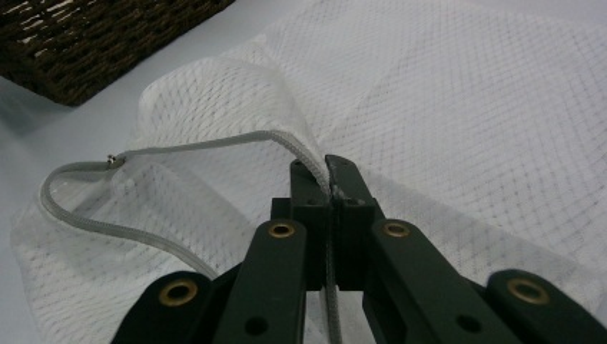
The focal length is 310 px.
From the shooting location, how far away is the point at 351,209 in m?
0.078

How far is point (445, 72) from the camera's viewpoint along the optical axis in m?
0.222

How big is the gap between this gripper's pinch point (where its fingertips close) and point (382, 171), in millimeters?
77

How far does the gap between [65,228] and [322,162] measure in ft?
0.553

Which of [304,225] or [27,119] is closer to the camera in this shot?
[304,225]

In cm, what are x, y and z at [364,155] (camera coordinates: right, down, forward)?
(3.7, -1.0, 18.8)

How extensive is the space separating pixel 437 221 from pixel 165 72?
10.33 inches

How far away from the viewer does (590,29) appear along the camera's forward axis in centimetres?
22.3

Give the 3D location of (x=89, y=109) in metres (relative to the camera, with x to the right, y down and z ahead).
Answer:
(-0.188, -0.054, 0.272)

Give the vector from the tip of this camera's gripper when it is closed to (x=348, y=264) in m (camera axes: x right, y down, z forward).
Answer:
(0.003, 0.017, -0.032)

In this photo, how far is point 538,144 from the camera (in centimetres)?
17.3

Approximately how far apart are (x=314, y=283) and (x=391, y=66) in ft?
0.658

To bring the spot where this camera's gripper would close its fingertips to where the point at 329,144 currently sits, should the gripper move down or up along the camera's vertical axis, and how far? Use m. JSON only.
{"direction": "up", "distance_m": 0.024}

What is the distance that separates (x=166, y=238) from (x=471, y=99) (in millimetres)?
206

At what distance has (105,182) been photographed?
0.195 metres

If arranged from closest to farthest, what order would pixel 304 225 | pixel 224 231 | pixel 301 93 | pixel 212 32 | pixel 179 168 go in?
pixel 304 225 < pixel 224 231 < pixel 179 168 < pixel 301 93 < pixel 212 32

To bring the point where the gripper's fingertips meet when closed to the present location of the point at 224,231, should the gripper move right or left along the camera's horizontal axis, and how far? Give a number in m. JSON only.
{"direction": "left", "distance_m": 0.051}

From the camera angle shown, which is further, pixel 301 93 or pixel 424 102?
pixel 301 93

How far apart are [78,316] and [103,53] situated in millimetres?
226

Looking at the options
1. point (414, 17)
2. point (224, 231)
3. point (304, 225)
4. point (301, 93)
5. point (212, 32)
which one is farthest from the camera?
point (212, 32)

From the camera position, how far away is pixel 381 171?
7.05 inches

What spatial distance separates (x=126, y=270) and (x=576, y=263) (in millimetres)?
212

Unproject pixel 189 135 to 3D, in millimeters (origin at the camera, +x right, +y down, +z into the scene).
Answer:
(-55, -17, 150)

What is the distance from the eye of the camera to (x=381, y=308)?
0.227 feet

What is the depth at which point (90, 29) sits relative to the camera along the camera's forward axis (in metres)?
0.259

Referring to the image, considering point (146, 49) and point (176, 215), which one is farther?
point (146, 49)

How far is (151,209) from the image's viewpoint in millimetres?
184
